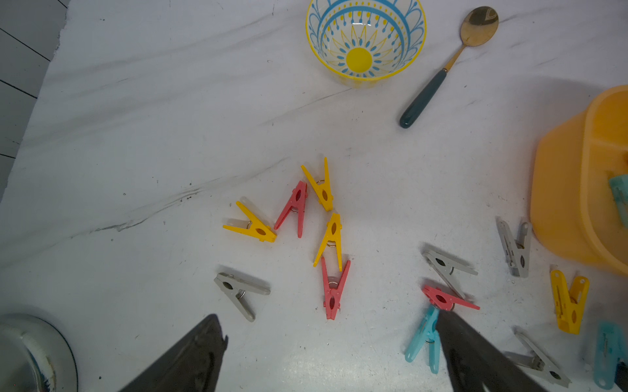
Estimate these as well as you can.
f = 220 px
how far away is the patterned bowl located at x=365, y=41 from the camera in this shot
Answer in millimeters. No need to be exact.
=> 264
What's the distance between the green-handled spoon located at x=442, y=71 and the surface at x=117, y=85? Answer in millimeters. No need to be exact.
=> 383
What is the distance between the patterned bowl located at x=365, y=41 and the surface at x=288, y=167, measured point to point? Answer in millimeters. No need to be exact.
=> 170
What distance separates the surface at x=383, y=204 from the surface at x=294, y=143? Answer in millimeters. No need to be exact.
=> 119
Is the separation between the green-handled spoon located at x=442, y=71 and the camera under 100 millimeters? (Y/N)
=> N
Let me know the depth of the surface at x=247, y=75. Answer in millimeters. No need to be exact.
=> 264
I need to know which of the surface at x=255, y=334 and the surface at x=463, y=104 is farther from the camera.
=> surface at x=463, y=104
